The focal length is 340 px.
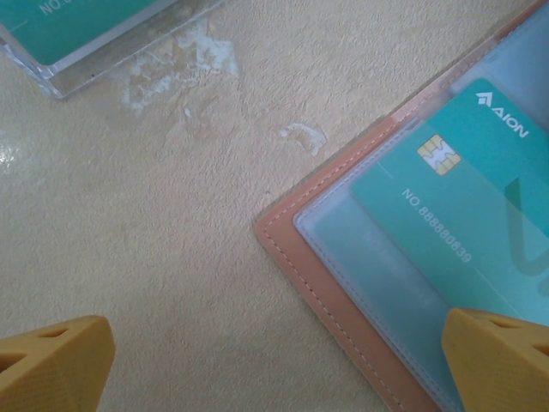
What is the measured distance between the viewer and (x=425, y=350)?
0.323 ft

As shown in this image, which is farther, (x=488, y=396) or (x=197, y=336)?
(x=197, y=336)

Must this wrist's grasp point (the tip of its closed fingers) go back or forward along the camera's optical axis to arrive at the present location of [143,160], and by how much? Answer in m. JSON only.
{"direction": "forward", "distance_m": 0.019}

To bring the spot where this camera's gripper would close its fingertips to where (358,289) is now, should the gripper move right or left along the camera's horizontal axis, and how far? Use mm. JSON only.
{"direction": "right", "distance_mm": 25}

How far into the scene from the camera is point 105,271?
0.110 meters

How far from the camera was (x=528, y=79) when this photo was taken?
10.1 cm

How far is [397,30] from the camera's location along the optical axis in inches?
4.46

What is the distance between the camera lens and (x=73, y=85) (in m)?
0.115

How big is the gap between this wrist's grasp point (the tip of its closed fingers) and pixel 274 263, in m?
0.021

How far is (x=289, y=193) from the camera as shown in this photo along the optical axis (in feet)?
0.361

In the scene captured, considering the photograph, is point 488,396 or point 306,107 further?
point 306,107

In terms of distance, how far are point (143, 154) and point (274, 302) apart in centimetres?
6.6

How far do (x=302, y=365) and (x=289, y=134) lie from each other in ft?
0.244

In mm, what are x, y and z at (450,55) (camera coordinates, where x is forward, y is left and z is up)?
(112, -61, 50)

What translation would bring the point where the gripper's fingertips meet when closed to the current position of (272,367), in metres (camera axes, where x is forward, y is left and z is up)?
(0.012, 0.000, -0.018)

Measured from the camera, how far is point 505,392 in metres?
0.071

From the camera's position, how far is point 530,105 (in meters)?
0.101

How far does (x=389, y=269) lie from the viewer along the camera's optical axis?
9.9cm

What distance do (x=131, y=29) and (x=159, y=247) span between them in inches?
2.91

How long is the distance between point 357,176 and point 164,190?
0.207 ft

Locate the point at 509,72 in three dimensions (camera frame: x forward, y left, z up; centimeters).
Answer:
(10.1, -7.3, 4.0)

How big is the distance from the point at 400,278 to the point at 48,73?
0.129m

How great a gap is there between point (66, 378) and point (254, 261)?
0.057m

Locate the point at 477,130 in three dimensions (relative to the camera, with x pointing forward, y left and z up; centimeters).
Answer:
(10.0, -6.2, 2.2)

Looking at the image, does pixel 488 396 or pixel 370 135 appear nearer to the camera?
pixel 488 396
